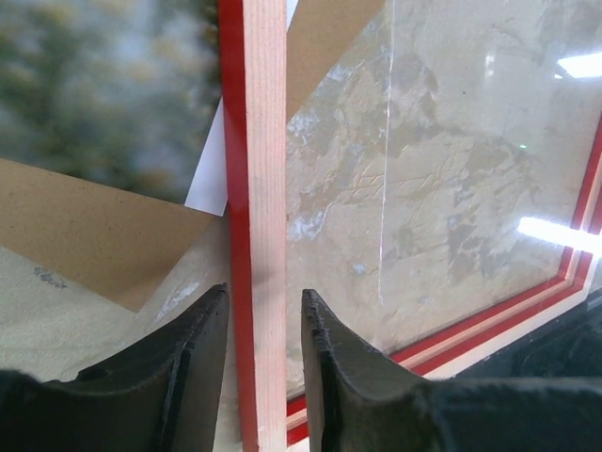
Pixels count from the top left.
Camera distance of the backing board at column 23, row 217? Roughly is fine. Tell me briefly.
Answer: Around 13cm.
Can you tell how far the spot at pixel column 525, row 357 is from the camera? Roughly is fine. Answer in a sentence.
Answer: It's about 39cm away.
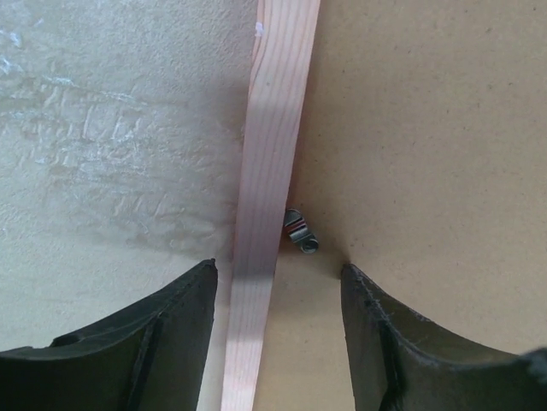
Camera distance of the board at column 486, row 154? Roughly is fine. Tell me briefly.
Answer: Around 13cm.
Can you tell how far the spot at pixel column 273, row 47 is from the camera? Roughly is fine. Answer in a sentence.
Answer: It's about 10cm away.
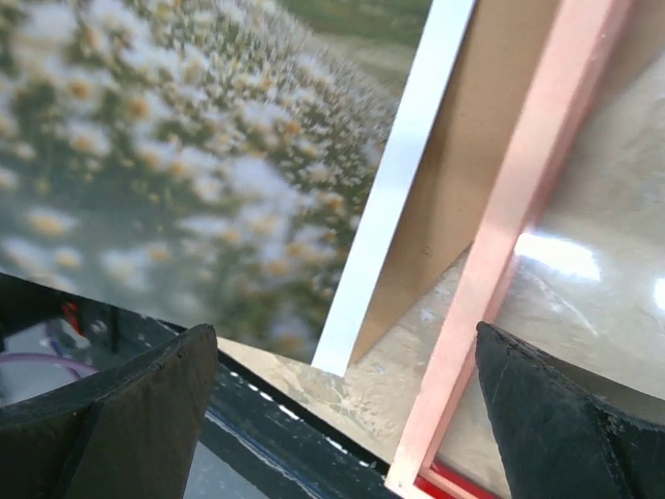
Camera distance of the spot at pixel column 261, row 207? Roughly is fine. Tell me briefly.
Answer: Around 22cm.
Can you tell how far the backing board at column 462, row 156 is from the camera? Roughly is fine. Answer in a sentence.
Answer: It's about 21cm away.
